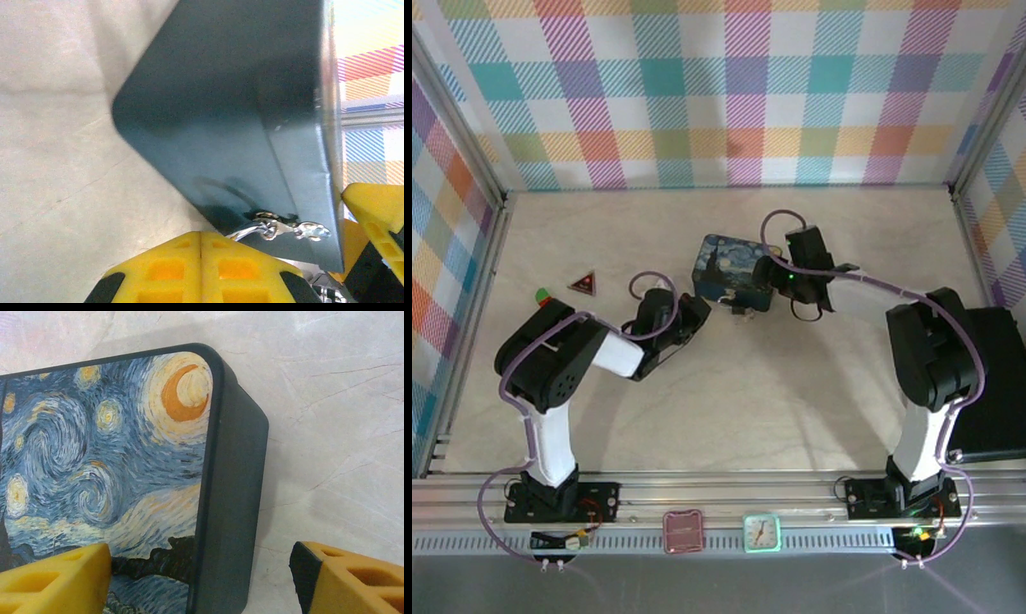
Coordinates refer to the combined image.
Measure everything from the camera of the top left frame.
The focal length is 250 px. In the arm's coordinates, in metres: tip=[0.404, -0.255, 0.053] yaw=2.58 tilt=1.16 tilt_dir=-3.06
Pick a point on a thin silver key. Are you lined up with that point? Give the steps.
Thin silver key: pixel (247, 231)
Spot straight below the gripper: (139, 238)
Error right in the image ≈ 0.035 m
Error up in the image ≈ -0.001 m
Image right, in the arm's axes = (cos(yaw), sin(yaw)) = (cos(2.58), sin(2.58)) = (-0.846, 0.533)
Image up, in the arm's axes = (-sin(yaw), cos(yaw)) = (-0.533, -0.846)
Move = error right * image right + error up * image up = 0.035 * (-0.846, 0.533) + (-0.001) * (-0.533, -0.846) = (-0.029, 0.020) m
New position = tip + move = (0.404, -0.255) + (-0.029, 0.020) = (0.375, -0.235) m
Length of the move = sqrt((-0.029)^2 + 0.020^2) = 0.035 m
Lined up (within 0.02 m)? 0.035 >= 0.02, so no
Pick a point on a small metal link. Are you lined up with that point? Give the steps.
Small metal link: pixel (296, 229)
Spot straight below the gripper: (139, 238)
Error right in the image ≈ 0.042 m
Error up in the image ≈ 0.001 m
Image right, in the arm's axes = (cos(yaw), sin(yaw)) = (cos(2.58), sin(2.58)) = (-0.846, 0.533)
Image up, in the arm's axes = (-sin(yaw), cos(yaw)) = (-0.533, -0.846)
Move = error right * image right + error up * image up = 0.042 * (-0.846, 0.533) + 0.001 * (-0.533, -0.846) = (-0.036, 0.022) m
New position = tip + move = (0.404, -0.255) + (-0.036, 0.022) = (0.368, -0.233) m
Length of the move = sqrt((-0.036)^2 + 0.022^2) = 0.042 m
Lined up (within 0.02 m)? 0.042 >= 0.02, so no
